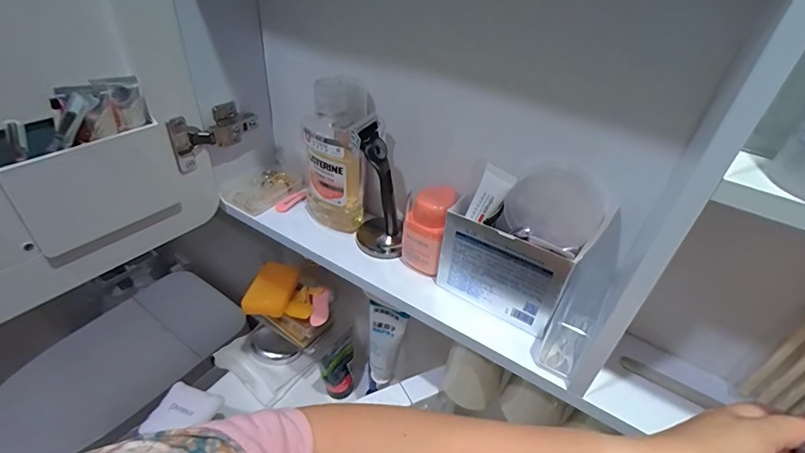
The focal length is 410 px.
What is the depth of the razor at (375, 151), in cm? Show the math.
Opposite edges: (376, 119), (376, 257)
True span across the line of sight ≈ 15.1 cm
Span in pixels = 257 - 119 = 138 px
Depth = focal length * true span / span in pixels = 410 * 15.1 / 138 = 44.9 cm
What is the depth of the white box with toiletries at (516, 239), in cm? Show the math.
Opposite edges: (440, 252), (618, 252)
True span across the line of sight ≈ 17.0 cm
Span in pixels = 618 - 440 = 178 px
Depth = focal length * true span / span in pixels = 410 * 17.0 / 178 = 39.2 cm
